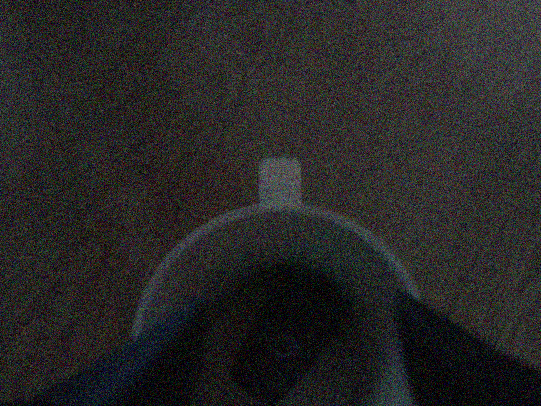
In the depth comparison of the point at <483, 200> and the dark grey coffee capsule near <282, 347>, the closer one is the dark grey coffee capsule near <282, 347>.
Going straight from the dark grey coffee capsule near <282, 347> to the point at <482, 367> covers 11.1 cm.
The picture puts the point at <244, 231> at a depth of 16.0 cm.
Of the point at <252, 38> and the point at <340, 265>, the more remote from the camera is the point at <252, 38>.
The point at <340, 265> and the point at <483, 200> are 10.5 cm apart.
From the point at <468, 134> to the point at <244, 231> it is 15.2 cm.
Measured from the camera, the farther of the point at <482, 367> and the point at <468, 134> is the point at <468, 134>.
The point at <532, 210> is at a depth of 23.5 cm.
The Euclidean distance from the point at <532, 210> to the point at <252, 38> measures 17.4 cm.
